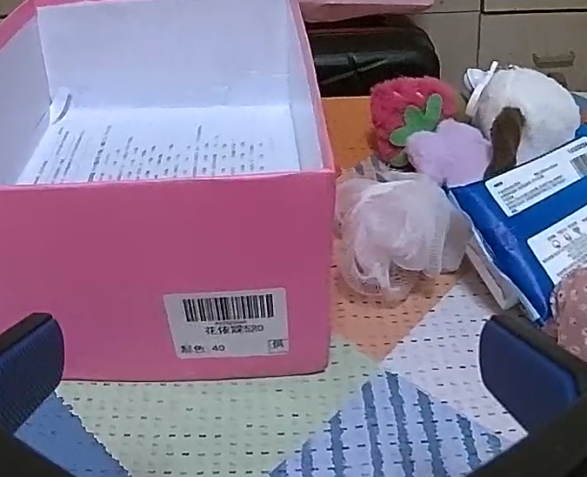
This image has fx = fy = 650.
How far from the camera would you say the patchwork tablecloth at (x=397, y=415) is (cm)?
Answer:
Approx. 27.8 cm.
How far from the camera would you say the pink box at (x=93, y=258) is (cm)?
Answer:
Approx. 25.1 cm.
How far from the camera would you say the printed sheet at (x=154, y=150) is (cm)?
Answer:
Approx. 46.6 cm.
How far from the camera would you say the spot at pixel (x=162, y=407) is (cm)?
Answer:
Approx. 28.3 cm.
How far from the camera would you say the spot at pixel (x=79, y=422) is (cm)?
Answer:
Approx. 27.5 cm.
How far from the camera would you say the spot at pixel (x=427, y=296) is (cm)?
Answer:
Approx. 34.1 cm.
